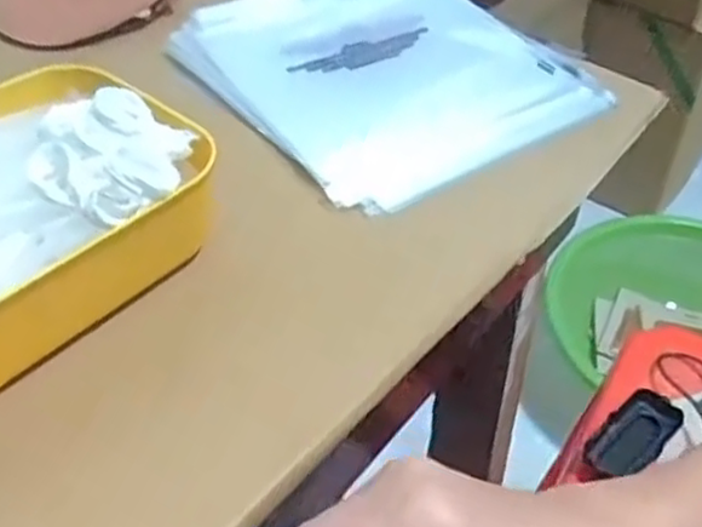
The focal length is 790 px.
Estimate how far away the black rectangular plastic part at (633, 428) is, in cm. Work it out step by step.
Endpoints: (665, 397), (596, 477)
Physical size ≈ 10.1 cm
Size in pixels = sqrt((665 - 596)^2 + (477 - 397)^2) = 106 px
Depth = focal length * physical size / size in pixels = 790 * 10.1 / 106 = 75.3 cm
